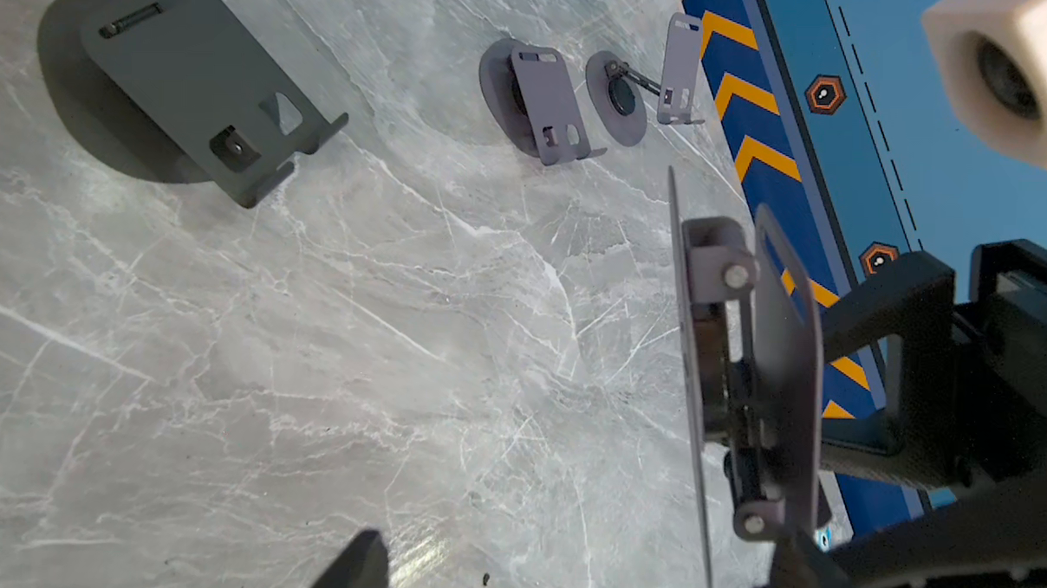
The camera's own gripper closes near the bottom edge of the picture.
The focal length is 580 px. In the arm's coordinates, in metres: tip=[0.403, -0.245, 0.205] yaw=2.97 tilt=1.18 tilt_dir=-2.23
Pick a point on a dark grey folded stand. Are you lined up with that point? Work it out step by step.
Dark grey folded stand: pixel (174, 80)
Where the gripper would land, going straight down: (181, 560)
Offset right in the image ≈ -0.054 m
Offset up in the image ≈ 0.152 m
Image right, in the arm's axes = (cos(yaw), sin(yaw)) = (cos(2.97), sin(2.97)) = (-0.985, 0.171)
Image up, in the arm's axes = (-sin(yaw), cos(yaw)) = (-0.171, -0.985)
Move = offset right × image right + offset up × image up = -0.054 × (-0.985, 0.171) + 0.152 × (-0.171, -0.985) = (0.027, -0.159) m
New position = tip + move = (0.403, -0.245) + (0.027, -0.159) = (0.430, -0.404) m
Distance to move = √(0.027² + (-0.159)²) = 0.161 m
Lined up (within 0.02 m)? 0.161 ≥ 0.02, so no
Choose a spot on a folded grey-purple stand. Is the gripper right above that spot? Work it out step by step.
Folded grey-purple stand: pixel (545, 106)
Where the gripper would land, going straight down: (181, 560)
Offset right in the image ≈ 0.142 m
Offset up in the image ≈ 0.259 m
Image right, in the arm's axes = (cos(yaw), sin(yaw)) = (cos(2.97), sin(2.97)) = (-0.985, 0.171)
Image up, in the arm's axes = (-sin(yaw), cos(yaw)) = (-0.171, -0.985)
Move = offset right × image right + offset up × image up = 0.142 × (-0.985, 0.171) + 0.259 × (-0.171, -0.985) = (-0.184, -0.231) m
New position = tip + move = (0.403, -0.245) + (-0.184, -0.231) = (0.219, -0.476) m
Distance to move = √((-0.184)² + (-0.231)²) = 0.295 m
Lined up (within 0.02 m)? 0.295 ≥ 0.02, so no
